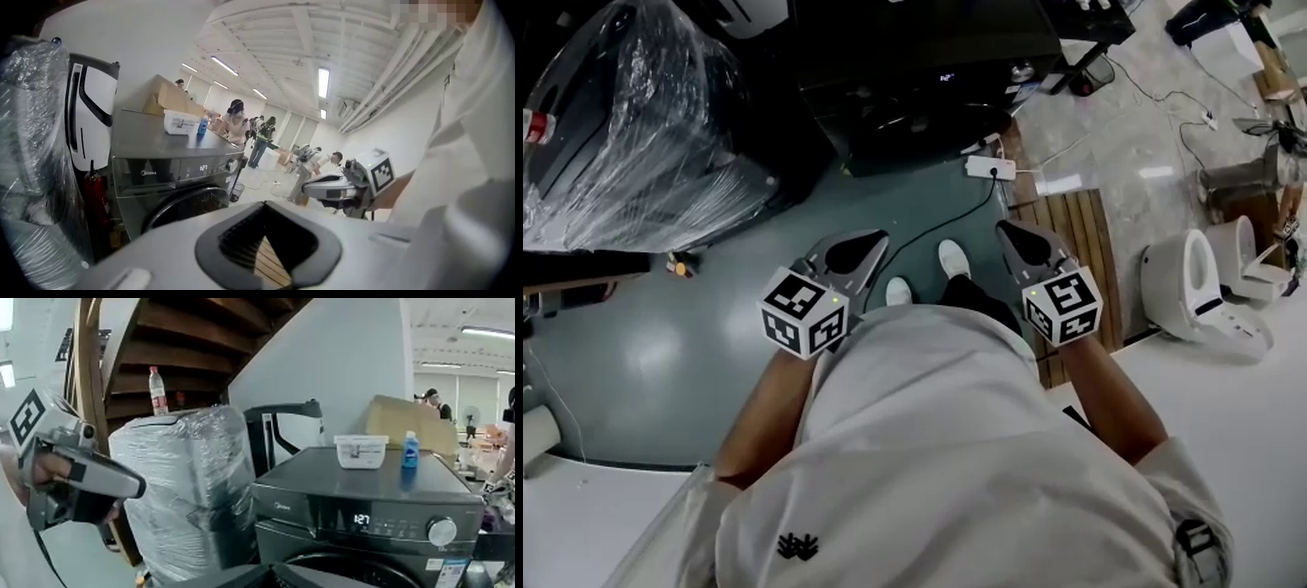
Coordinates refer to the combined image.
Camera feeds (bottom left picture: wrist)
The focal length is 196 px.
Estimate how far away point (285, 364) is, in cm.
174.8
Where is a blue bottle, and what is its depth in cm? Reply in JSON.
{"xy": [412, 451], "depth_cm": 54.6}
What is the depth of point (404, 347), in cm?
133.6
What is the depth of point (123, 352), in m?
0.877
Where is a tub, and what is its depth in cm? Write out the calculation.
Location: (362, 451)
Edge pixels: (337, 451), (384, 451)
Size in pixels = 384 − 337 = 47 px
Real size ≈ 14.6 cm
Depth = focal length × real size ÷ size in pixels = 196 × 14.6 ÷ 47 = 60.9 cm
